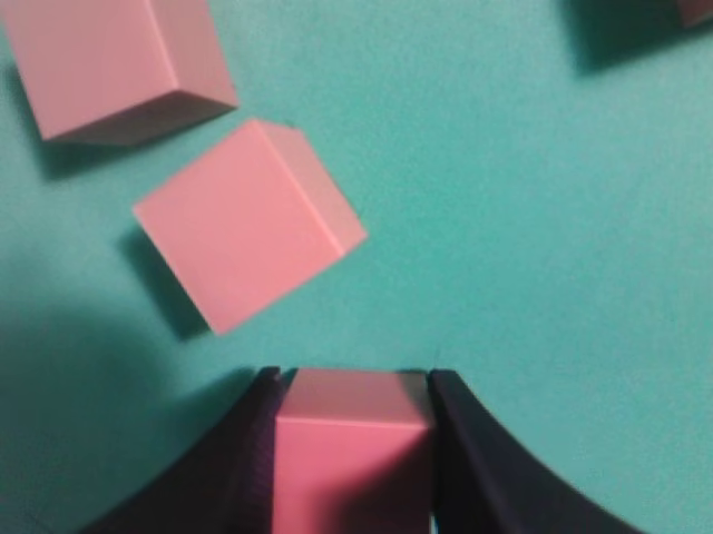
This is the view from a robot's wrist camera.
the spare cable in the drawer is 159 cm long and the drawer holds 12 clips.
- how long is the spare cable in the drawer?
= the spare cable is 159 cm long.
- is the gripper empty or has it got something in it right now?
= it's got something between its fingers.
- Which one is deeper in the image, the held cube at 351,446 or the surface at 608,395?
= surface at 608,395
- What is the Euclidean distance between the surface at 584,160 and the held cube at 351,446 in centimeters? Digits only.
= 7.6
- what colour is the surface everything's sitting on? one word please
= teal
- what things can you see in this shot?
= there are a few pinkish-red cubes and a pair of dark gripper fingers.
